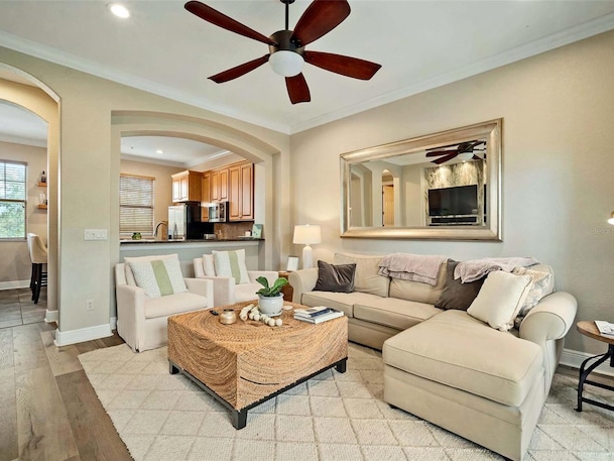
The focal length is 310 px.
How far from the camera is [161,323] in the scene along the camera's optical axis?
3.02 m

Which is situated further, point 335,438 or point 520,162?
point 520,162

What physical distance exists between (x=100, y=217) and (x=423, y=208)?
3.64 metres

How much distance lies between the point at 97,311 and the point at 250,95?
3.11 meters

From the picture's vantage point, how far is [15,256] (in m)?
5.95

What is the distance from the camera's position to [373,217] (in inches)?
162

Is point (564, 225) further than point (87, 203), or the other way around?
point (87, 203)

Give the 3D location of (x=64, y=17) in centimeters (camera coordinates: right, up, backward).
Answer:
(-201, 176, -254)

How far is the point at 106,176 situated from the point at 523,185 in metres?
4.27

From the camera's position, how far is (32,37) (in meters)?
2.80

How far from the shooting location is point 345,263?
12.6 feet

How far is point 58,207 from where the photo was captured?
3132 mm

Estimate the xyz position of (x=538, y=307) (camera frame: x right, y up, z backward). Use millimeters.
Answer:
(1545, -511, -2069)

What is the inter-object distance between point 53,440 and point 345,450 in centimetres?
162

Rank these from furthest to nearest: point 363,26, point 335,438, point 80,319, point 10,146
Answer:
point 10,146 → point 80,319 → point 363,26 → point 335,438

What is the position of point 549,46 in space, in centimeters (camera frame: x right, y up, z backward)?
(217, 164, -278)

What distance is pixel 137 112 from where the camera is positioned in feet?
12.2

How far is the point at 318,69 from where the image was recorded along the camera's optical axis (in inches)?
130

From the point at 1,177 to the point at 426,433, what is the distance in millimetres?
8041

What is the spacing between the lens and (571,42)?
8.83 ft

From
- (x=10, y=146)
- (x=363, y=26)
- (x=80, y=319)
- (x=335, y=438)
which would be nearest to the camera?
(x=335, y=438)

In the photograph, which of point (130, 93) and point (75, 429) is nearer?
point (75, 429)

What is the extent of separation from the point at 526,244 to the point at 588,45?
1.74 meters
